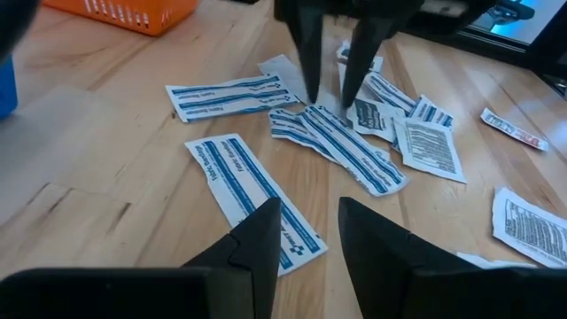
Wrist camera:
How much more forward travel do the fingers need to be level with the long blue-striped packet? Answer in cm. Answer in a sentence.
The forward offset of the long blue-striped packet from the gripper's fingertips along the gripper's axis is 3.9 cm.
Give the horizontal offset in the image from the fingertips to the long blue-striped packet. Answer in cm. Answer in a sentence.
For the fingers to line up with the long blue-striped packet, the hand should shift 2.7 cm to the left.
